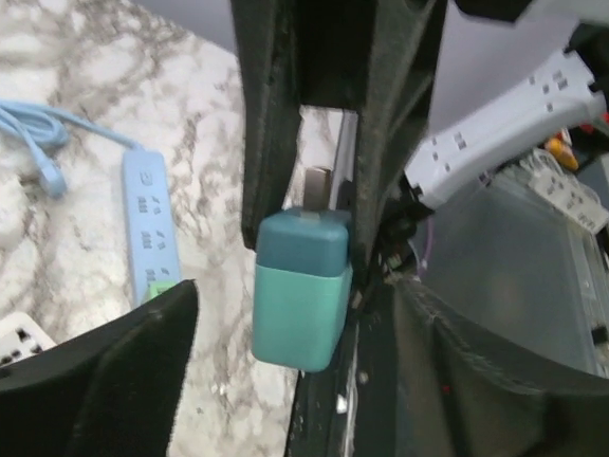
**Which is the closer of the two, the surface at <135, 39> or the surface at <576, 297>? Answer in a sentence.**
That's the surface at <135, 39>.

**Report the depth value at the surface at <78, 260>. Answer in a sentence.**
I'd estimate 17.9 in.

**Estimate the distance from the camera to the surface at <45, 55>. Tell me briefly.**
22.1 in.

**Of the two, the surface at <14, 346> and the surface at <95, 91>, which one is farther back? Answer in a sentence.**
That would be the surface at <95, 91>.

